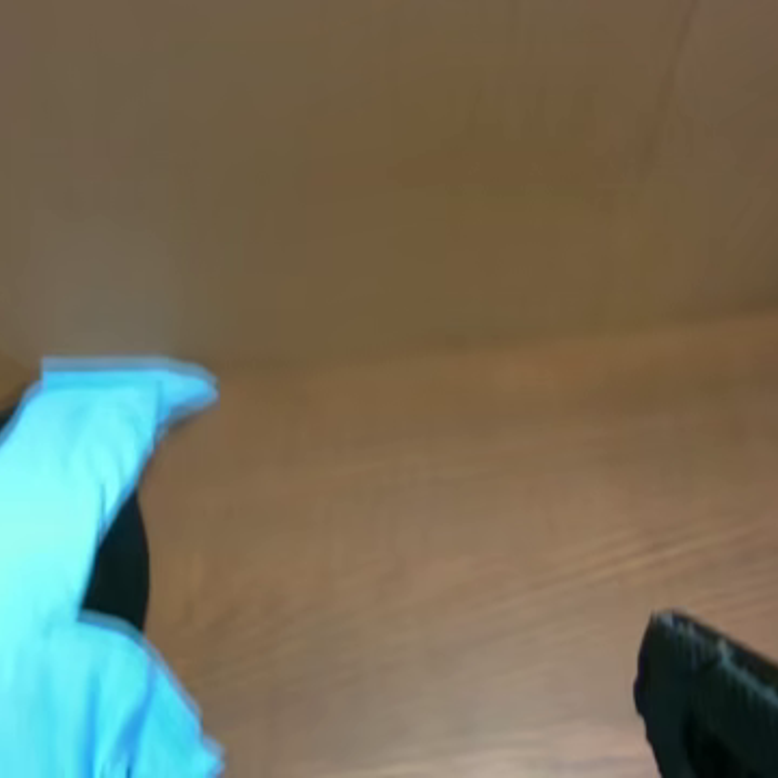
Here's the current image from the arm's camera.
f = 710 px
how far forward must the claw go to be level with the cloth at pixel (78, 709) approximately 192 millimetres
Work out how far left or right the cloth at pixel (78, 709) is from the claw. left by 125 millimetres
